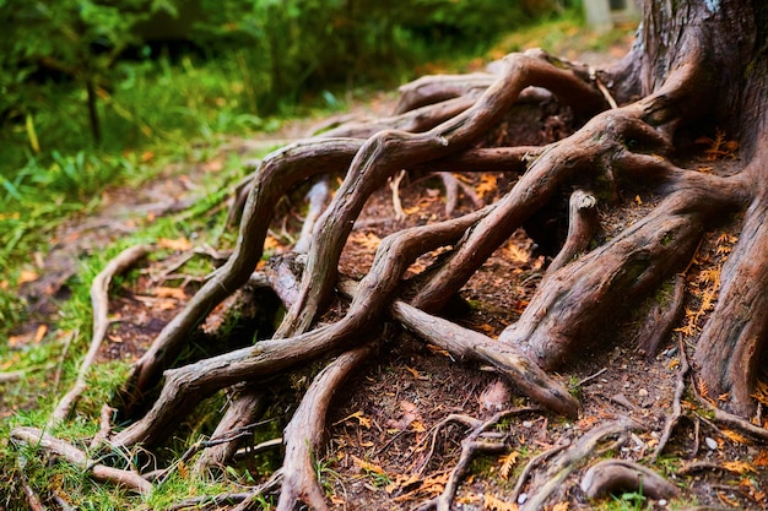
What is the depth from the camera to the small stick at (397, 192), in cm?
473.4
